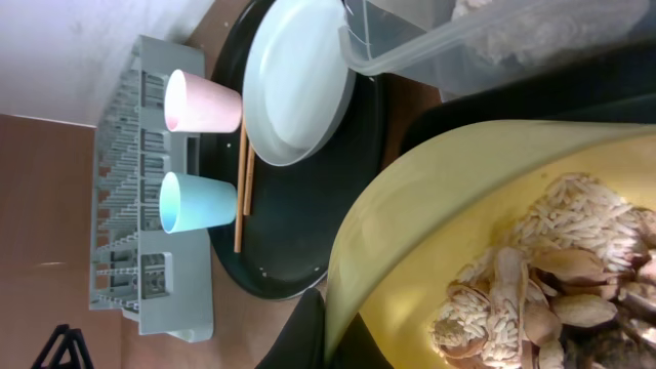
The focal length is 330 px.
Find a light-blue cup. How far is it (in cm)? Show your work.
Location: (197, 198)
Edge pixels: (159, 202), (236, 202)
Span in the image = 236 - 159 = 77 px
Real span ~ 10.5 cm
Distance = focal length * real span / span in the image = 330 * 10.5 / 77 = 45.0 cm
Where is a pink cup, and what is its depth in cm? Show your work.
Location: (201, 103)
Edge pixels: (202, 131), (203, 78)
Span in the image = sqrt((203 - 202)**2 + (131 - 78)**2) = 53 px
Real span ~ 6.7 cm
Distance = focal length * real span / span in the image = 330 * 6.7 / 53 = 41.7 cm
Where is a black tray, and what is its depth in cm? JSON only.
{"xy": [305, 193], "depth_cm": 35.3}
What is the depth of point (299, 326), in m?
0.069
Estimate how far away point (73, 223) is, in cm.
95.9
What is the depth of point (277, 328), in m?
0.386
